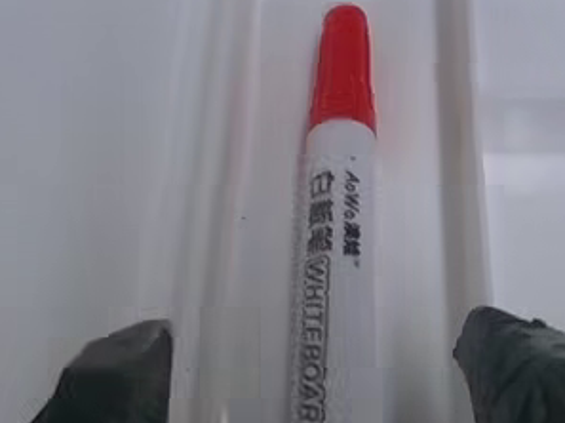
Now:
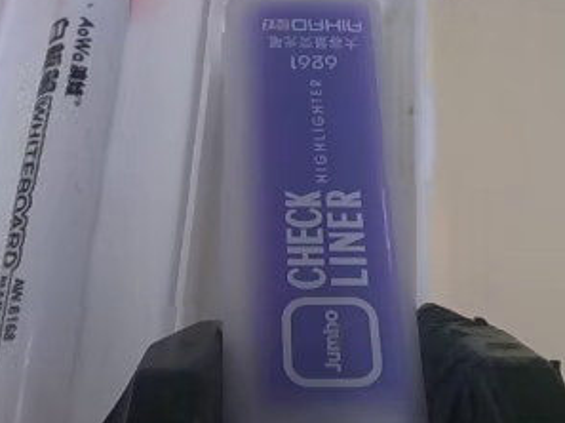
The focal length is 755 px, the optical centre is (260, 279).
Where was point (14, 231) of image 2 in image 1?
[308, 403]
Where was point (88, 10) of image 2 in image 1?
[351, 164]
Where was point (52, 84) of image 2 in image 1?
[326, 243]
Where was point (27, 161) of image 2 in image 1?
[310, 325]
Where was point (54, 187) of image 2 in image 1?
[345, 355]
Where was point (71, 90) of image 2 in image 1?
[348, 250]
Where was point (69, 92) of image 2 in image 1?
[347, 252]
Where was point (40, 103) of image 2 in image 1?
[315, 263]
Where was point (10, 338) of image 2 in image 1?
out of view
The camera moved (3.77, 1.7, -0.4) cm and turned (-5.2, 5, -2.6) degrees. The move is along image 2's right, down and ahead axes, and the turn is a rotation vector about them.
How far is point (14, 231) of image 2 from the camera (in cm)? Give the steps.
Match in image 1: (308, 403)
Lens distortion: small
Without the rotation = (308, 403) rotated by (5.2, -5, 2.6) degrees = (238, 334)
Parallax in x = 238 - 14 = 224 px
Pixels from centre = 238 - 260 = -22 px
Depth = (focal length * move right - pixels from centre * move ahead) / parallax = (755 * 3.77 - (-22) * (-0.4)) / 224 = (2846.35 - 8.8) / 224 = 2837.55 / 224 = 12.7 cm
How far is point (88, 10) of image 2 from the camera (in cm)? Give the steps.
Match in image 1: (351, 164)
Lens distortion: small
Without the rotation = (351, 164) rotated by (5.2, -5, 2.6) degrees = (292, 97)
Parallax in x = 292 - 88 = 204 px
Pixels from centre = 292 - 260 = 32 px
Depth = (focal length * move right - pixels from centre * move ahead) / parallax = (755 * 3.77 - 32 * (-0.4)) / 204 = (2846.35 - (-12.8)) / 204 = 2859.15 / 204 = 14.0 cm
